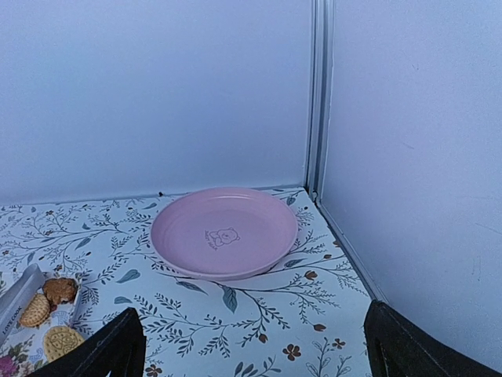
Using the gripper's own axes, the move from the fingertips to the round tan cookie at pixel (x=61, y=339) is 17.7 centimeters to the left, 11.5 centimeters down and 3.7 centimeters forward.
